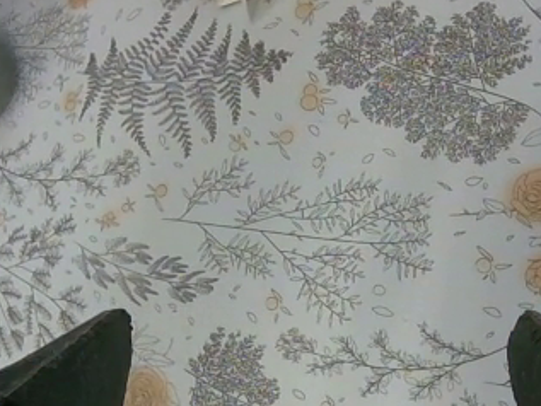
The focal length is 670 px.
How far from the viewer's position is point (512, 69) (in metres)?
0.342

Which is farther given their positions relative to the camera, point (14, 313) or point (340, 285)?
point (14, 313)

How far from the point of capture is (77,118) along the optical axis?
0.472 metres

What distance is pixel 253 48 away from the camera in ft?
1.380

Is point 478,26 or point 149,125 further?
point 149,125

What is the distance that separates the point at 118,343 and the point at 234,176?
10.35 inches

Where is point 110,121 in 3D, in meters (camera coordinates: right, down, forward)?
(-0.105, -0.053, 0.458)

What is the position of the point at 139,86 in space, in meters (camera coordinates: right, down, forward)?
(-0.086, -0.076, 0.454)

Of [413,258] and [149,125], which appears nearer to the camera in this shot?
[413,258]

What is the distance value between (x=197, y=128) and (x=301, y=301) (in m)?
0.132

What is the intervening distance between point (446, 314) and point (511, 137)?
9.6cm

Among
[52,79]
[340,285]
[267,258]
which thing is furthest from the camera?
[52,79]

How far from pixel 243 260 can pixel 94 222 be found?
0.375 feet

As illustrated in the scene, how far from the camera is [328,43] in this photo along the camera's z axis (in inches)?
15.64

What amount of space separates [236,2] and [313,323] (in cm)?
21.1

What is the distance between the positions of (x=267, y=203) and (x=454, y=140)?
0.112m

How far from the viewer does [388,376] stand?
33.1 cm

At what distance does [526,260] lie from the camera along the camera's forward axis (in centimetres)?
31.5

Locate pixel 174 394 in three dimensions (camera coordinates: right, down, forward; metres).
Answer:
(-0.055, 0.110, 0.383)

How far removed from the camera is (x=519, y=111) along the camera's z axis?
0.335m

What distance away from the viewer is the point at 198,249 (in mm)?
401

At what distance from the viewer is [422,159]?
0.352m

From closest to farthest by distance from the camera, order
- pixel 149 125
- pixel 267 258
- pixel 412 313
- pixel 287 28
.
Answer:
pixel 412 313 < pixel 267 258 < pixel 287 28 < pixel 149 125
